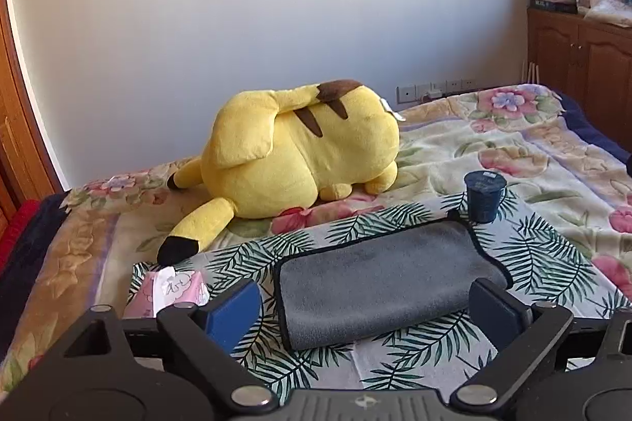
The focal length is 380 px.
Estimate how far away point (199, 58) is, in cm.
145.6
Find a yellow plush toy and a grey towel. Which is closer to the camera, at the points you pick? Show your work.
Yellow plush toy: at (297, 160), depth: about 68.2 cm
Grey towel: at (389, 280), depth: about 49.8 cm
Depths: 49.8 < 68.2
Answer: grey towel
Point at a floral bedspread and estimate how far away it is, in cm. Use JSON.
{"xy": [619, 199], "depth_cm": 64.5}
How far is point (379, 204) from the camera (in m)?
0.72
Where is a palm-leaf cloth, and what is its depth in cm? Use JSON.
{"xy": [532, 250], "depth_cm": 53.3}
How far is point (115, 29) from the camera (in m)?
1.27
